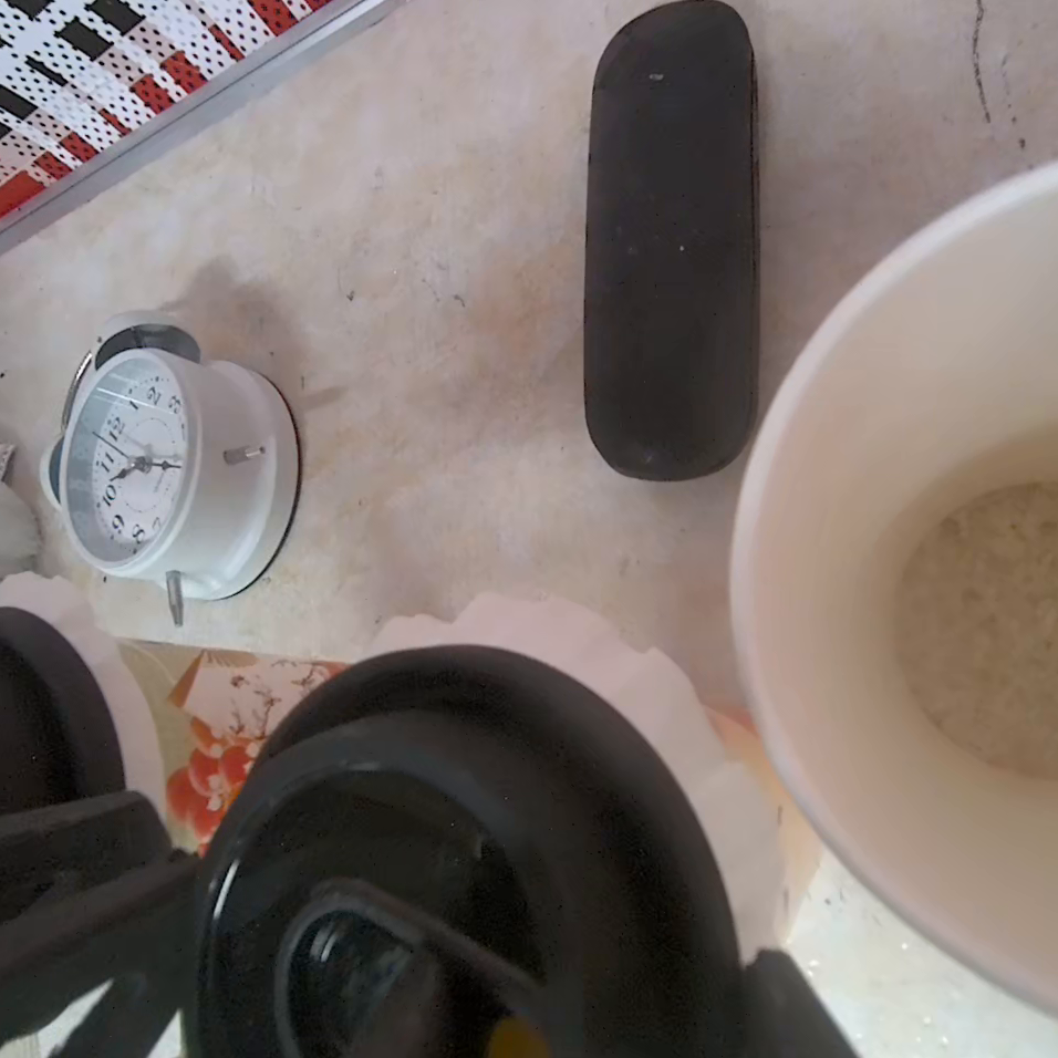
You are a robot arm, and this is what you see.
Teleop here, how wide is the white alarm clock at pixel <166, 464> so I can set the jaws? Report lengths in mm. 126
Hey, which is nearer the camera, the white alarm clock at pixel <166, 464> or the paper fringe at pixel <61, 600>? paper fringe
